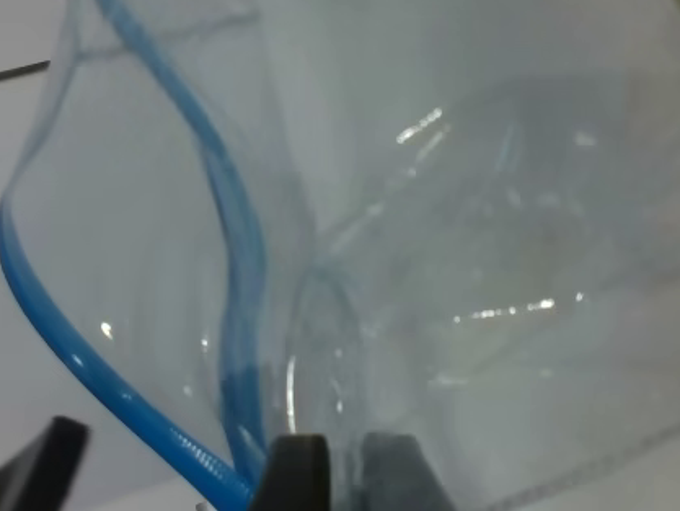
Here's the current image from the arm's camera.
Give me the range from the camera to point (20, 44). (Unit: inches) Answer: 26.0 inches.
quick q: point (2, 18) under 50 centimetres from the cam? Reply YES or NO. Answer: NO.
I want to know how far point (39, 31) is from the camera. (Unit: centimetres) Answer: 65.8 centimetres.
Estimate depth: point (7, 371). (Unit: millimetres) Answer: 709 millimetres.
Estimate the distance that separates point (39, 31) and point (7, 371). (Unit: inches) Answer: 9.6 inches.
